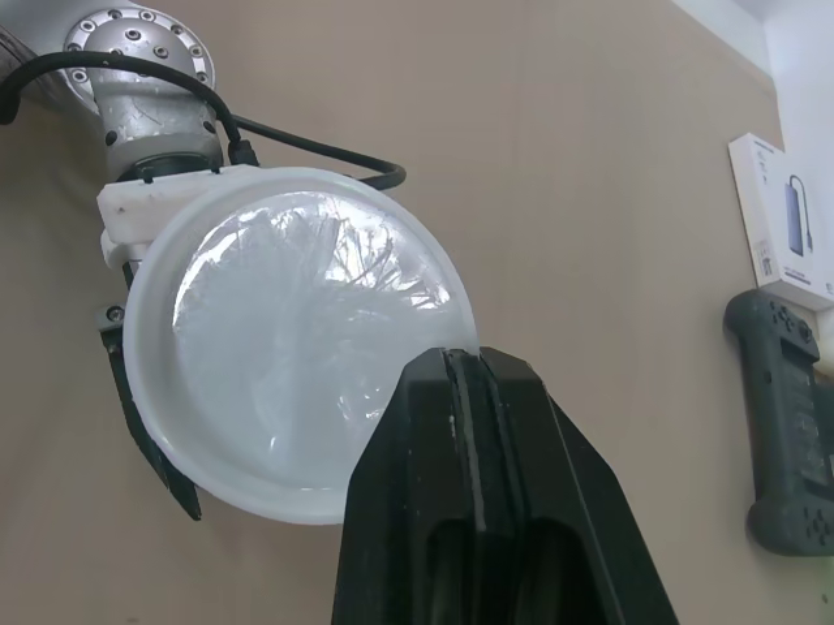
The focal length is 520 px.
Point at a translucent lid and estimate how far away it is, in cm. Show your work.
Pixel: (284, 300)
Endpoints: (178, 467), (392, 201)
Size in pixels = sqrt((392 - 178)^2 + (467 - 201)^2) = 341 px
Physical size: about 6.7 cm
Distance from the camera = focal length * physical size / size in pixels = 520 * 6.7 / 341 = 10.2 cm
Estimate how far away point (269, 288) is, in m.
0.10
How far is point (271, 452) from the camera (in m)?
0.10
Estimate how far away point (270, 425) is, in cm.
10.3
